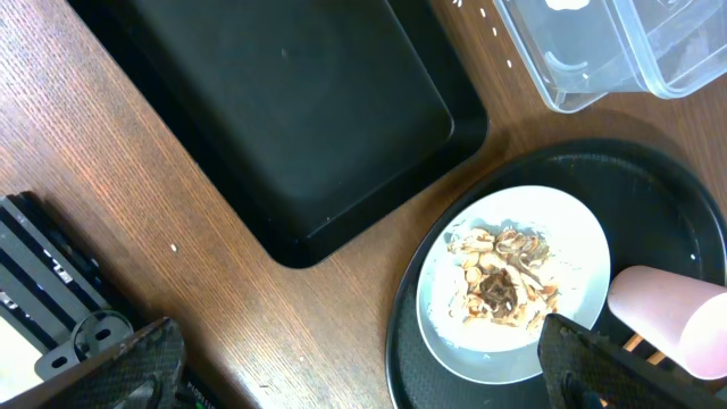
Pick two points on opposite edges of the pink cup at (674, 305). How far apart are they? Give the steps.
Actual span ≈ 6.8 cm
Edge pixels: (662, 351), (683, 276)
Span in pixels = √((683 - 662)² + (351 - 276)²) = 78 px
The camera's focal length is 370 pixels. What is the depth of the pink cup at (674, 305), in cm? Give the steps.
Distance from the camera = focal length × actual span / span in pixels = 370 × 6.8 / 78 = 32.3 cm
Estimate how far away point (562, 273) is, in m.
0.347
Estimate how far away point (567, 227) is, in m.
0.333
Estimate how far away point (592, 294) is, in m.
0.348
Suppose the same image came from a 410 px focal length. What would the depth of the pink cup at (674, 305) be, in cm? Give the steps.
Distance from the camera = focal length × actual span / span in pixels = 410 × 6.8 / 78 = 35.7 cm
